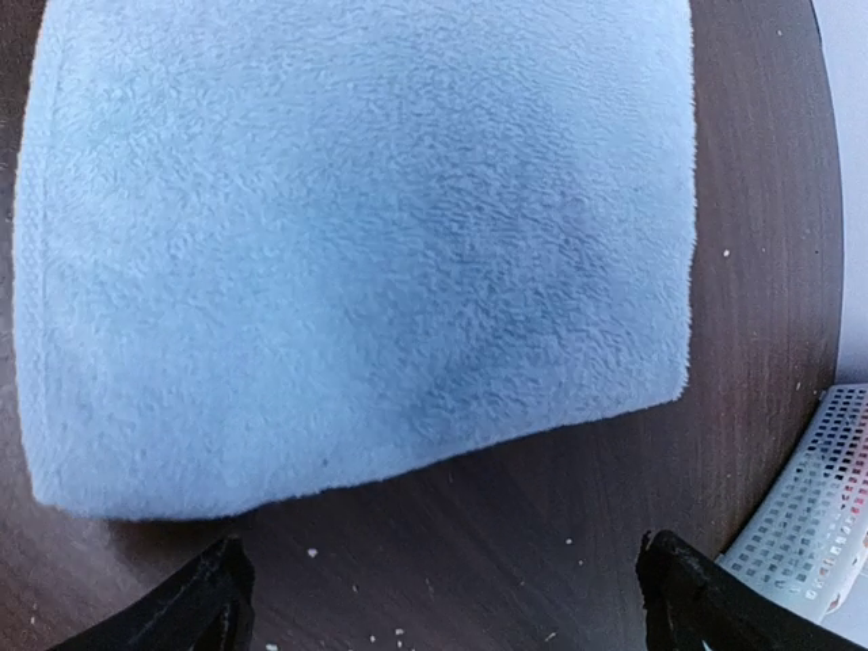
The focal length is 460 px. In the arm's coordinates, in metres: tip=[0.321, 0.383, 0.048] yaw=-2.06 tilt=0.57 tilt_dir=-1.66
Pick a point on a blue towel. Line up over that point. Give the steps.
Blue towel: at (342, 243)
Spot straight below the gripper: (385, 500)
Error right in the picture ≈ -0.011 m
Error up in the picture ≈ 0.070 m
Picture right, in the arm's axes = (cos(yaw), sin(yaw)) = (cos(-2.06), sin(-2.06)) = (-0.470, -0.883)
Picture up, in the arm's axes = (-sin(yaw), cos(yaw)) = (0.883, -0.470)
Move = error right · picture right + error up · picture up = -0.011 · (-0.470, -0.883) + 0.070 · (0.883, -0.470) = (0.067, -0.023) m
Goal = tip + move = (0.321, 0.383) + (0.067, -0.023) = (0.388, 0.360) m
Length of the move = √(0.067² + (-0.023)²) = 0.071 m
Lined up to begin with (within 0.02 m)? 0.071 ≥ 0.02, so no
